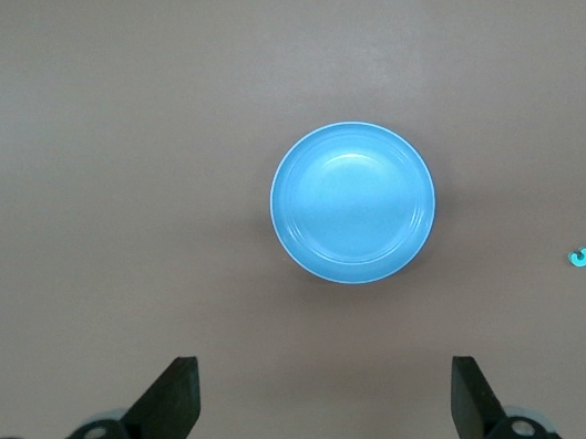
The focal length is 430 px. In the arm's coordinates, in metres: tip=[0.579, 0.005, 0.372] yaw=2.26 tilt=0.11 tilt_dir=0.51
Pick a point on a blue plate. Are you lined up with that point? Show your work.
Blue plate: pixel (352, 202)
Where the gripper would land: (351, 194)
Gap right in the image ~ 0.002 m
Gap up in the image ~ -0.010 m
Image right, in the arm's axes = (cos(yaw), sin(yaw)) = (cos(2.26), sin(2.26)) = (-0.636, 0.772)
Image up, in the arm's axes = (-sin(yaw), cos(yaw)) = (-0.772, -0.636)
Move = gap right * image right + gap up * image up = 0.002 * (-0.636, 0.772) + (-0.010) * (-0.772, -0.636) = (0.006, 0.008) m
Target = tip + move = (0.579, 0.005) + (0.006, 0.008) = (0.585, 0.013) m
Distance to move = sqrt(0.006**2 + 0.008**2) = 0.010 m
Lined up (within 0.02 m)? 0.010 < 0.02, so yes
